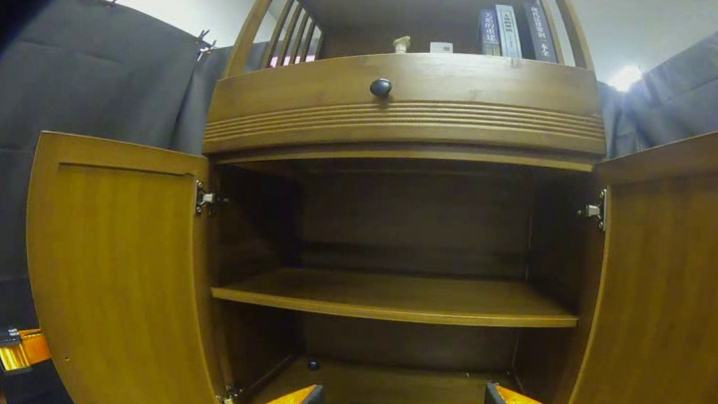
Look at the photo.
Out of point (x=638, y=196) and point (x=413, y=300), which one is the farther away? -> Point (x=413, y=300).
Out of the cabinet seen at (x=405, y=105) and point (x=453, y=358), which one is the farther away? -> Point (x=453, y=358).
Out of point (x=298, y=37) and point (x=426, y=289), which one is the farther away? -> Point (x=298, y=37).
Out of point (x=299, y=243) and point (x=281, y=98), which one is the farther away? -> Point (x=299, y=243).
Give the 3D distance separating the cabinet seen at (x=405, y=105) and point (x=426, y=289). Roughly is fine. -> 33 cm.
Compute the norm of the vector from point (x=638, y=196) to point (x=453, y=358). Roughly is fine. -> 65 cm.
